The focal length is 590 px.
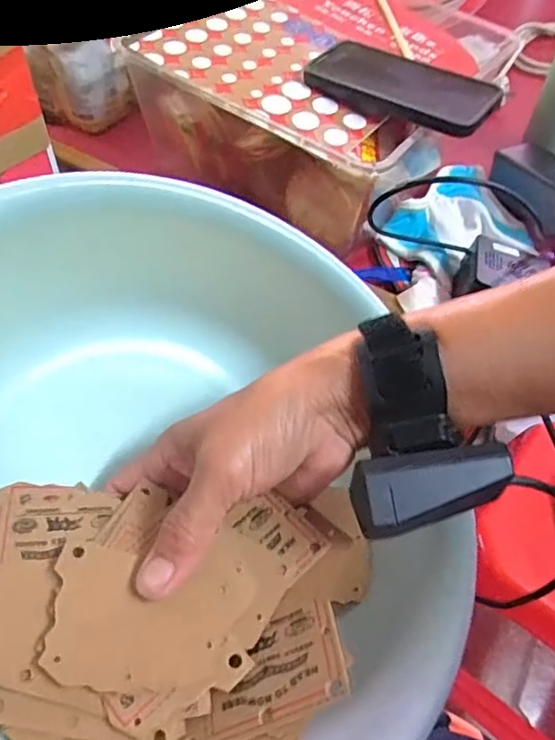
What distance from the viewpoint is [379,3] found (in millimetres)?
655

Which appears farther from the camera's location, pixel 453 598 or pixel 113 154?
pixel 113 154

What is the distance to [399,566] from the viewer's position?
320 mm

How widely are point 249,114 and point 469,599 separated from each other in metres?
0.41

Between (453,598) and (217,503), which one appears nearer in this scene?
(217,503)

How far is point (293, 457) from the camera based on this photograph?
0.26 metres

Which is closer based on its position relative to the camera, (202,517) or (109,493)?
(202,517)

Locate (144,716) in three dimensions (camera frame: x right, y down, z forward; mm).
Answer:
(-54, 139, 240)

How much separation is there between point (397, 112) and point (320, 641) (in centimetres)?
44.3

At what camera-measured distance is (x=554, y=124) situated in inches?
26.82

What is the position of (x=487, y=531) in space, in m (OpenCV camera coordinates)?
(0.245, 0.189, 0.695)

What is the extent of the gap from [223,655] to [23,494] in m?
0.12

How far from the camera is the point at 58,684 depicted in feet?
0.79

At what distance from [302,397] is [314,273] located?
0.372ft

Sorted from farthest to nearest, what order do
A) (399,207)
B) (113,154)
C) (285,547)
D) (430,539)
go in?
(113,154)
(399,207)
(430,539)
(285,547)

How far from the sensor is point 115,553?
0.27 m

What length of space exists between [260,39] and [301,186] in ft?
0.52

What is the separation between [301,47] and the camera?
58.3 centimetres

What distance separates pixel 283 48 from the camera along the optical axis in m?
0.58

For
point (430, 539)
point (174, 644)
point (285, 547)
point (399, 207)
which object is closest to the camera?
point (174, 644)

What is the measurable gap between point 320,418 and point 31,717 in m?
0.17

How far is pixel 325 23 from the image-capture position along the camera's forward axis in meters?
0.62

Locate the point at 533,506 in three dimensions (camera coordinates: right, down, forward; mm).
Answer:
(313, 167, 726)
